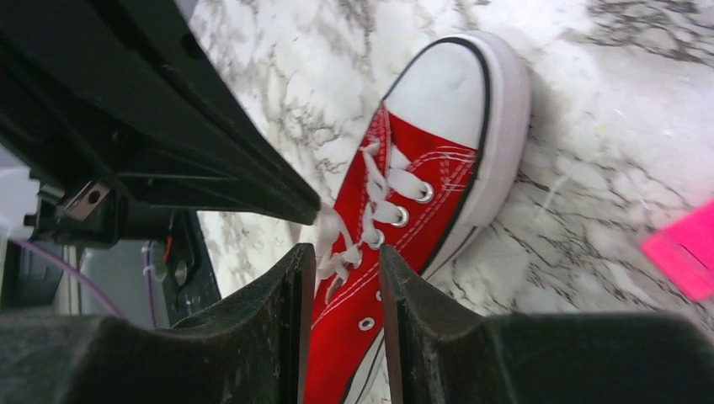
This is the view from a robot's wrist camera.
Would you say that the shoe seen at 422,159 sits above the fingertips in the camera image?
Yep
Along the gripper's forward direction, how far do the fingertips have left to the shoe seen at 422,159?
Approximately 40 millimeters
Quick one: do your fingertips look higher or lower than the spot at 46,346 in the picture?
Higher
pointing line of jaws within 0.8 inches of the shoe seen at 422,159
Nope
